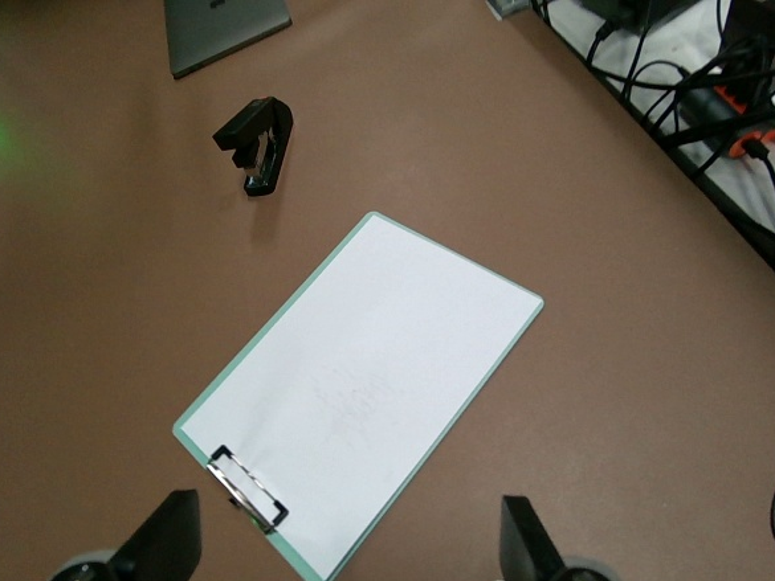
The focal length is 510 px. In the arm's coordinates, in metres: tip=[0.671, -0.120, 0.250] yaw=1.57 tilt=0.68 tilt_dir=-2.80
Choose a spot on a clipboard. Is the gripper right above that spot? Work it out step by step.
Clipboard: pixel (315, 426)
Spot straight below the gripper: (465, 562)
Offset right in the image ≈ -0.124 m
Offset up in the image ≈ 0.116 m
Image right, in the arm's axes = (cos(yaw), sin(yaw)) = (cos(1.57), sin(1.57)) = (0.001, 1.000)
Image up, in the arm's axes = (-sin(yaw), cos(yaw)) = (-1.000, 0.001)
Move = offset right * image right + offset up * image up = -0.124 * (0.001, 1.000) + 0.116 * (-1.000, 0.001) = (-0.116, -0.124) m
Target = tip + move = (0.671, -0.120) + (-0.116, -0.124) = (0.555, -0.244) m
Distance to move = sqrt((-0.116)^2 + (-0.124)^2) = 0.170 m
Lined up (within 0.02 m)? 0.170 >= 0.02, so no
